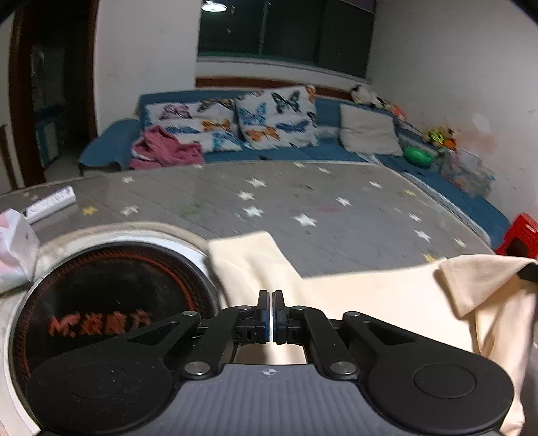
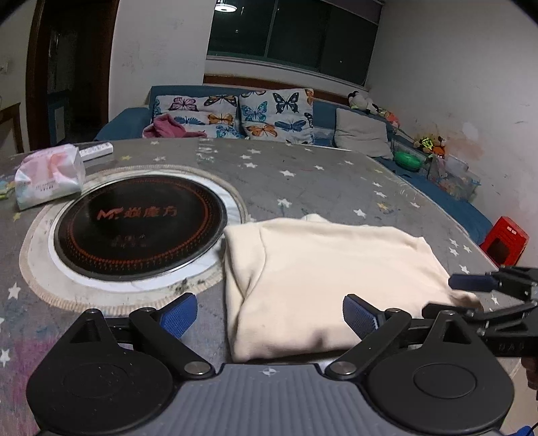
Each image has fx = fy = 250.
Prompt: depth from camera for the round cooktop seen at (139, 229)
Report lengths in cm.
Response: 26.5cm.

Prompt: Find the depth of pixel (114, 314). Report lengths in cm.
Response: 16.9cm.

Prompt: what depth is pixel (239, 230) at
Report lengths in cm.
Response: 24.6cm.

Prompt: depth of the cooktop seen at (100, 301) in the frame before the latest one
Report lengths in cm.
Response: 18.7cm.

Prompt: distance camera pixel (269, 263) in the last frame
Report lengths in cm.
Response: 21.7cm.

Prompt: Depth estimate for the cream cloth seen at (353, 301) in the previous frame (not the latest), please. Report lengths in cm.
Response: 21.2cm.

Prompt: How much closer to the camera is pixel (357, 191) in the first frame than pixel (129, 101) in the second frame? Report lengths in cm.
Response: 109.6cm.

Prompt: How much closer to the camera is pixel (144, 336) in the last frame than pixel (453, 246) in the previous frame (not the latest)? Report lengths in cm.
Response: 24.3cm.

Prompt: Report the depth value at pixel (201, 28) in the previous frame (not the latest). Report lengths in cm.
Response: 167.4cm.

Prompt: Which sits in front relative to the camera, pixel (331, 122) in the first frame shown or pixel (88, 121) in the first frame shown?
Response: Pixel (88, 121) in the first frame shown.

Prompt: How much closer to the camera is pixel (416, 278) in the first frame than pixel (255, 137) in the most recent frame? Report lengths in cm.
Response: 143.3cm.

